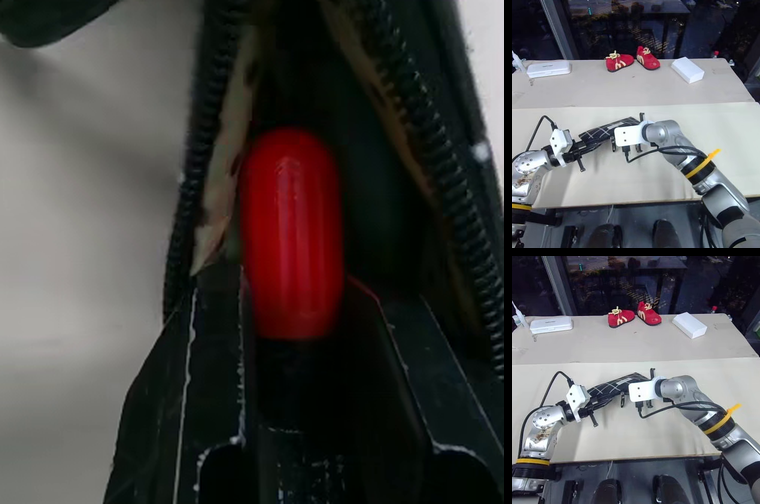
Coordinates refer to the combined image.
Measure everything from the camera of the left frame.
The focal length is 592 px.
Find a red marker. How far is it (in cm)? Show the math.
Position in the image: (290, 231)
Edge pixels: (284, 129), (300, 340)
Size in the image = √((300 − 284)² + (340 − 129)²) = 212 px
True size ≈ 3.2 cm
Distance from the camera = focal length × true size / size in the image = 592 × 3.2 / 212 = 8.9 cm
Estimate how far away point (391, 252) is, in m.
0.087
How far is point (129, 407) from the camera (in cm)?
6.3
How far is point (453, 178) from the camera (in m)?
0.077
